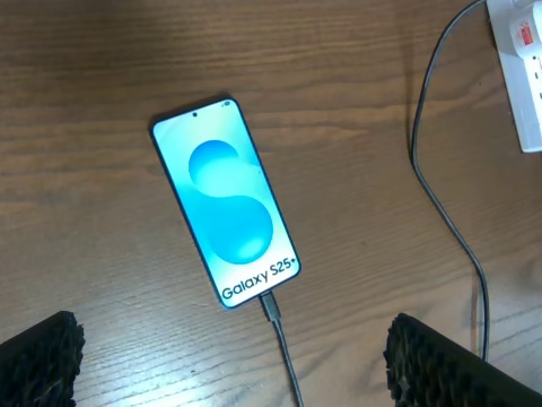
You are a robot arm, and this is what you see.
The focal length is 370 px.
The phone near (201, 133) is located 213 mm from the end effector's fingertips.
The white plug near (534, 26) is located 442 mm from the end effector's fingertips.
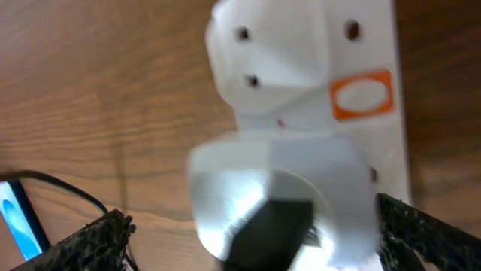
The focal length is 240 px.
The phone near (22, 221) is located 343 mm from the end effector's fingertips.
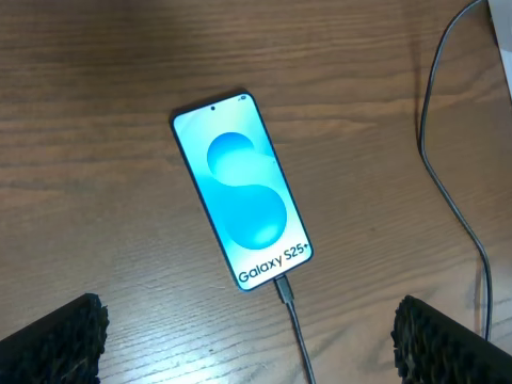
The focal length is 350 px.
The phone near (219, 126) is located 213 mm from the end effector's fingertips.
